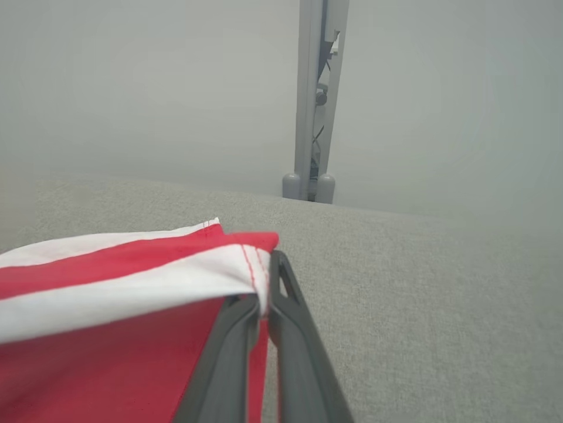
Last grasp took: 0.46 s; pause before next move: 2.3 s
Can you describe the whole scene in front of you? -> My gripper is at a piece of red and white striped cloth, which stretches off toward the left. Below and behind it is a plain, speckled grey surface. In the background there is a pale, blank backdrop with grey metal uprights.
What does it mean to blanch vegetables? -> Boil them briefly, then chill in ice water.
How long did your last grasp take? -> My last grasp took 0.46 s.
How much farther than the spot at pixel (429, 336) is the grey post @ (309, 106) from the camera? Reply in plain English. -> The grey post @ (309, 106) is farther by 0.349 m.
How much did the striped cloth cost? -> I can't tell from the photo.
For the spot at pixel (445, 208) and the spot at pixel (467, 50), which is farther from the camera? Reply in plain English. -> Looks like the spot at pixel (445, 208).
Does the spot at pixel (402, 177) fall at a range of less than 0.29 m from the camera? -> nope
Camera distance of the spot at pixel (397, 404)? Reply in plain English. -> Its depth is about 0.179 m.
